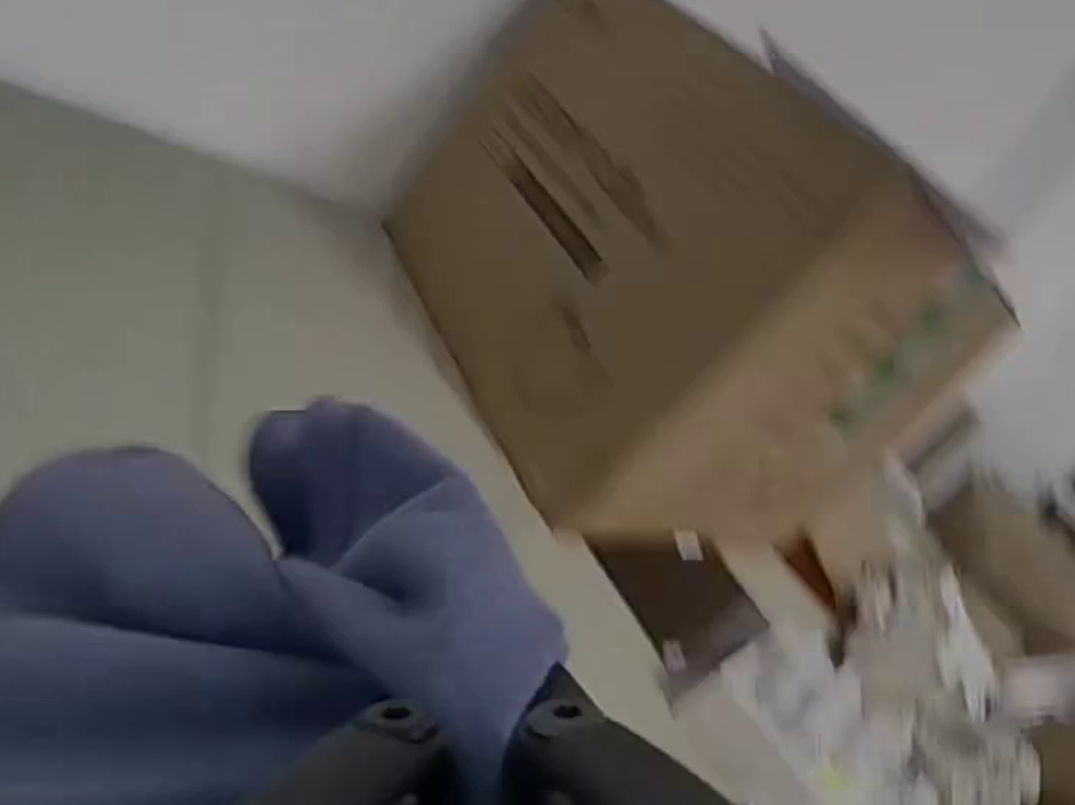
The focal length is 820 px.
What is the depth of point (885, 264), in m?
0.695
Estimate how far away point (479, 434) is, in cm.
87.2
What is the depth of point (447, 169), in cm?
103.4
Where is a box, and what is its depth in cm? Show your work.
Pixel: (695, 295)
Opposite edges: (531, 497), (819, 102)
Span in pixels = sqrt((819 - 531)**2 + (497 - 102)**2) = 489 px
True span ~ 46.9 cm
Depth = focal length * true span / span in pixels = 820 * 46.9 / 489 = 78.6 cm
